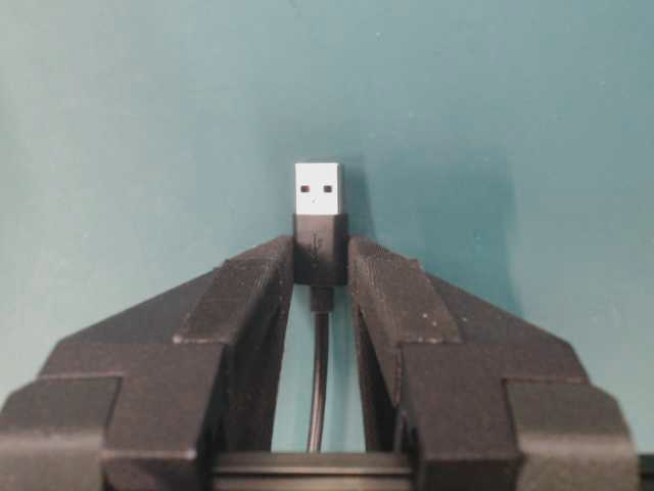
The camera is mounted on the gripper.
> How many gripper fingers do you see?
Two.
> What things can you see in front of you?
A USB plug with its cable, gripper fingers, and a teal surface.
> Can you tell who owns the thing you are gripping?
No, I can't tell from the photo.
> Would you say the USB near (319, 219) sits under 30cm away from the camera?
yep
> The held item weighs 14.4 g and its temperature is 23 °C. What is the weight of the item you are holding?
14.4 g.
> Let me know the depth of the point at (202, 270). Report lengths in cm. Leave out the unit.
15.6
